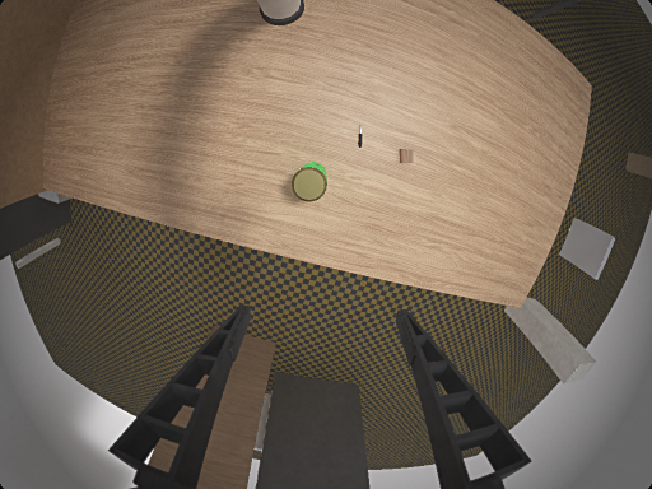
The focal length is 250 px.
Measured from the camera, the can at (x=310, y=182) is 36.0 cm away.
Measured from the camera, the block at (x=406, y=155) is 45.4 cm away.
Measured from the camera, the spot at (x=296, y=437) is 140.6 cm away.
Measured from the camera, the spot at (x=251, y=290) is 163.5 cm away.
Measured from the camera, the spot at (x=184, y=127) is 44.0 cm away.
